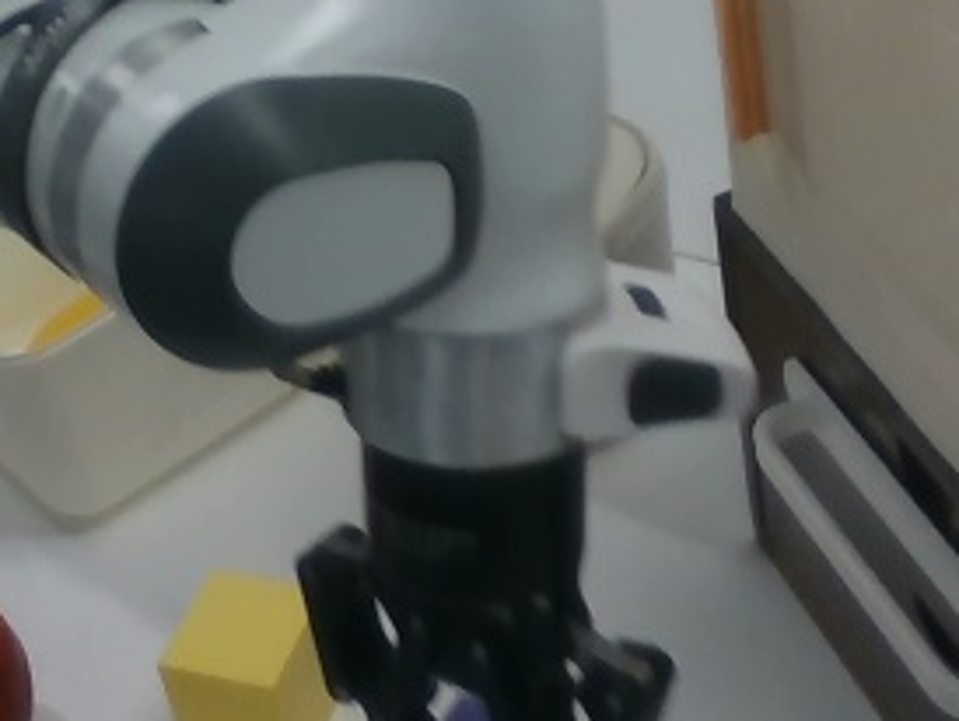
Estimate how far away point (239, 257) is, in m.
0.573
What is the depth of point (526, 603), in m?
0.697
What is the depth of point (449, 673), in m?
0.731
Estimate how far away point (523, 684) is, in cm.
70.9
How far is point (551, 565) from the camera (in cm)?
68.5
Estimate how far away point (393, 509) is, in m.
0.687
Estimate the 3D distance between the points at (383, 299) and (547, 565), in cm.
14.3
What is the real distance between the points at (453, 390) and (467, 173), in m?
0.081
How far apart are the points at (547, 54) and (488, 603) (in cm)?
18.8
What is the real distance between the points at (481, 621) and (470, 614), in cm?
0.4
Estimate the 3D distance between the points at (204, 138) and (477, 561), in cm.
19.3
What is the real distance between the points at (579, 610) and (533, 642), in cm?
1.9
